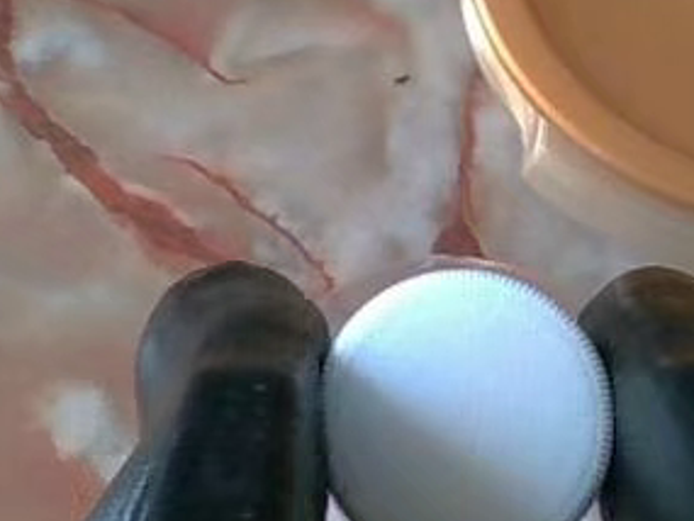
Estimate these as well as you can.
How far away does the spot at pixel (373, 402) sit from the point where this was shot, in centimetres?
8.6

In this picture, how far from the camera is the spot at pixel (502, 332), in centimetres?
8.6

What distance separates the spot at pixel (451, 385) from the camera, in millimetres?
86

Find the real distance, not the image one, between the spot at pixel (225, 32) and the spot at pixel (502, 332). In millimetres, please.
158

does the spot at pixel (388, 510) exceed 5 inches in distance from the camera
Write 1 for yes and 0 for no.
0

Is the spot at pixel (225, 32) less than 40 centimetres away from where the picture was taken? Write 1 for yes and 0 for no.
1

